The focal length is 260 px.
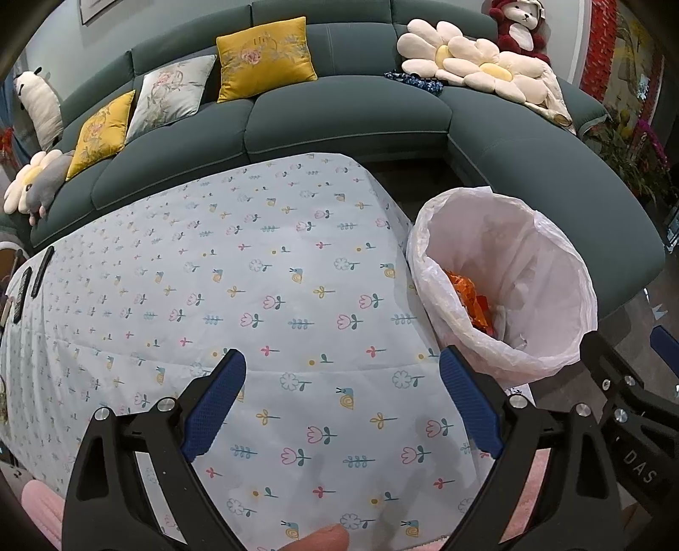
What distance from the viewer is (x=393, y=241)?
0.296 meters

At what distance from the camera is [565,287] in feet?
0.849

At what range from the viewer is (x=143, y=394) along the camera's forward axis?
0.197m

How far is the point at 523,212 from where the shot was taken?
0.300m

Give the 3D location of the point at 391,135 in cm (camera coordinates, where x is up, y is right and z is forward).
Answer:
(45.0, 16.5, 74.8)

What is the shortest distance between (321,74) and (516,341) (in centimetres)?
122.9

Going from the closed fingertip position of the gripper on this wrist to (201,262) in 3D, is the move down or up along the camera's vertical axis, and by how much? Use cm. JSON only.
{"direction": "up", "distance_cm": 5.1}

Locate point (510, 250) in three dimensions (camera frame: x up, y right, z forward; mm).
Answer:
(38, 266, 346)

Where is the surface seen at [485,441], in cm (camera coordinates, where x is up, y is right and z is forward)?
(-5.2, 4.6, 6.1)

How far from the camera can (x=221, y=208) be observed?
355mm

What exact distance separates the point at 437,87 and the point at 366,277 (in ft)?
3.276

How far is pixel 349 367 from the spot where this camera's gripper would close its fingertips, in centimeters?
10.0

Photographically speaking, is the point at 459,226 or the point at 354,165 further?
the point at 354,165

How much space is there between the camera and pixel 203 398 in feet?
0.217

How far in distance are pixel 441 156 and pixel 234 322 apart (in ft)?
3.016

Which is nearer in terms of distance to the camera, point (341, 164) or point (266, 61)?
point (341, 164)

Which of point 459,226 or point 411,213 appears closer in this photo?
point 459,226

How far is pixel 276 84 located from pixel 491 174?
878mm

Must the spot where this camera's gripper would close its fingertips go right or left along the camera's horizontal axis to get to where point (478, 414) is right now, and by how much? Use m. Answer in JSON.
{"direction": "right", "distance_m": 0.047}

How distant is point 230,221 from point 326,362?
0.775ft

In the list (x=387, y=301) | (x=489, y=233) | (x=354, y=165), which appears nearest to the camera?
(x=387, y=301)

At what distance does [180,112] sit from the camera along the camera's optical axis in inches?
29.48

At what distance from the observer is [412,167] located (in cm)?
112.2

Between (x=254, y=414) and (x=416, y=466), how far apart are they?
14.4 centimetres

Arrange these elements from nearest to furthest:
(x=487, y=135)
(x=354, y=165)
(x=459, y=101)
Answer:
(x=354, y=165), (x=487, y=135), (x=459, y=101)

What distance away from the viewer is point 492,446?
5.6cm

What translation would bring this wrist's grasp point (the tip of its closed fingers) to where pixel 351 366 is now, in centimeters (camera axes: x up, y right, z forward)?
(-4.5, 1.0, 8.8)
